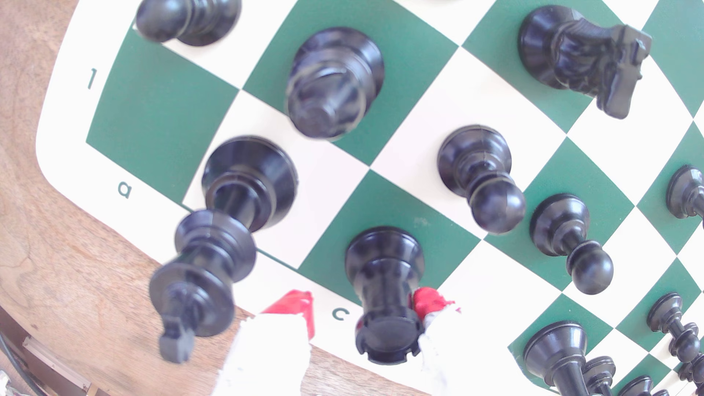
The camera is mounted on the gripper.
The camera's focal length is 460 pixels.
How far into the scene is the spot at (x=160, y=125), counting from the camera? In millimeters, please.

Around 105 mm

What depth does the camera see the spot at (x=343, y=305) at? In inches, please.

Around 5.2 in

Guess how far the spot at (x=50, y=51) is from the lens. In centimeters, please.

Around 9.2 cm

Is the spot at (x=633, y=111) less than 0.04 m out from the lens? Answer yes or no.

No

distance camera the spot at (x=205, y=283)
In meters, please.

Around 0.065 m

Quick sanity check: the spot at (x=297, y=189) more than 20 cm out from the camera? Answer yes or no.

No

